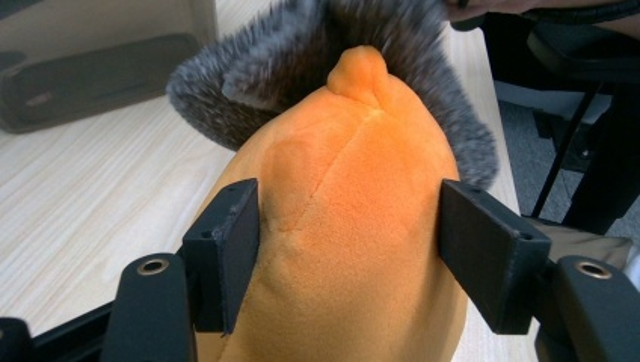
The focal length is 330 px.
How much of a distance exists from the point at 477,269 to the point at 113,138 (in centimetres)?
29.2

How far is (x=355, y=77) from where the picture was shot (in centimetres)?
9.7

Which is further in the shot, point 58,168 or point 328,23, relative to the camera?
point 58,168

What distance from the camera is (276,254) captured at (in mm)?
82

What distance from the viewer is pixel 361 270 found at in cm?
8.0

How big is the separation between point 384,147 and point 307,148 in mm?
22

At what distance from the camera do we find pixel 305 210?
0.084 meters

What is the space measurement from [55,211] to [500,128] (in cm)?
35.6

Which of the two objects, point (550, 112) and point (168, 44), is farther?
point (550, 112)

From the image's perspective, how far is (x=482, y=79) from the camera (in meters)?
0.342

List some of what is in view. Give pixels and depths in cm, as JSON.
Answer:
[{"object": "orange plush", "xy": [355, 227], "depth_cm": 8.3}]

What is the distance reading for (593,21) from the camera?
0.246 m

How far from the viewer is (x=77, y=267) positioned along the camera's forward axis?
0.197m

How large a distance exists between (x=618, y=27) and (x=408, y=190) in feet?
1.064

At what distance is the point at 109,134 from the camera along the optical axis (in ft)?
0.899

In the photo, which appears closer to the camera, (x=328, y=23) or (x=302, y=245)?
(x=302, y=245)

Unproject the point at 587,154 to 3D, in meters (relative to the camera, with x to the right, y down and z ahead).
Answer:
(1.002, -0.101, 1.215)

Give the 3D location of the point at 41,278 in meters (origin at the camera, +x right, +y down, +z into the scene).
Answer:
(-0.164, 0.057, 0.191)
